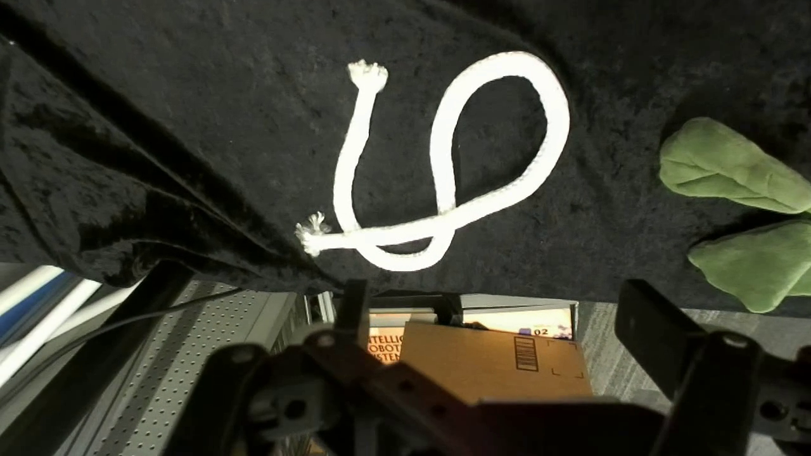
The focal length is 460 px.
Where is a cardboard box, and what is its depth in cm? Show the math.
Pixel: (488, 365)
Opposite edges: (400, 358), (587, 378)
Apparent size = sqrt((587 - 400)^2 + (378 - 358)^2) = 188 px
Physical size: about 34.1 cm
Depth = focal length * physical size / apparent size = 460 * 34.1 / 188 = 83.4 cm
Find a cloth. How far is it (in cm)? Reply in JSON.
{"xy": [226, 67], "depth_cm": 32.1}
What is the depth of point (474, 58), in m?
0.294
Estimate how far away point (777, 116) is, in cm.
28.7
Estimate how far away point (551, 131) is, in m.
0.306
